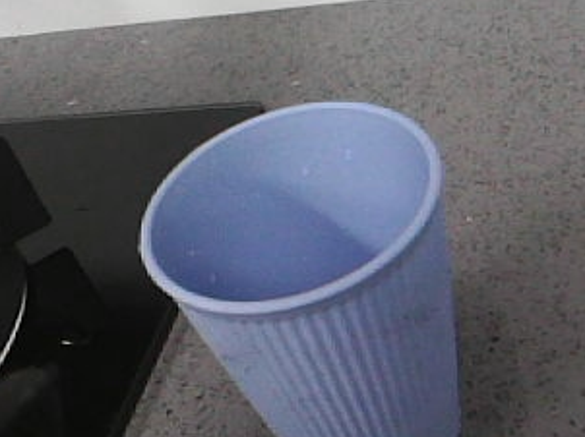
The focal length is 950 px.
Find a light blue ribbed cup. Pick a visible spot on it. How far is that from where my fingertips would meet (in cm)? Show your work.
Where the fingertips would meet: at (396, 432), depth ≈ 11.7 cm
Light blue ribbed cup: at (295, 238), depth ≈ 29.9 cm
Ahead = object depth - fingertip depth = 29.9 - 11.7 = 18.2 cm
Right of the fingertips ≈ -3.1 cm
Down from the fingertips ≈ -1.2 cm
Distance = √(ahead² + right² + down²) = √(18.2² + (-3.1)² + (-1.2)²) = 18.5 cm
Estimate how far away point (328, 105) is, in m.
0.279
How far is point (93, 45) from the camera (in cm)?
56.8
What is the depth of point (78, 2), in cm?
58.0
